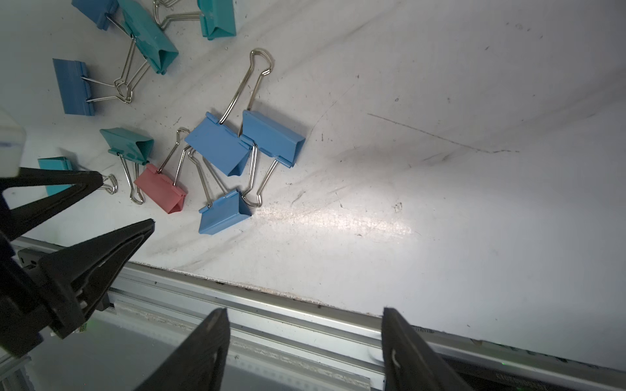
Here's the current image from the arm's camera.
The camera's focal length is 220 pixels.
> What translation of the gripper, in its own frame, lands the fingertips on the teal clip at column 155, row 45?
0.127 m left, then 0.111 m up, then 0.153 m forward
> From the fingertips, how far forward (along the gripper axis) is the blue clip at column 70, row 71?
0.190 m
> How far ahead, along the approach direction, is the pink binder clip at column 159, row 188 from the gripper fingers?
0.145 m
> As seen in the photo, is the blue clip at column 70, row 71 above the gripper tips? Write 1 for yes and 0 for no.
1
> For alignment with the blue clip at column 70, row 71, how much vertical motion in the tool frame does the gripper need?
0.095 m up
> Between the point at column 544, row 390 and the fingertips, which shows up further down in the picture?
the point at column 544, row 390
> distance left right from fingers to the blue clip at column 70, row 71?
0.243 m left
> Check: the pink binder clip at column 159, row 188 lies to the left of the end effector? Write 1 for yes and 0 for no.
1
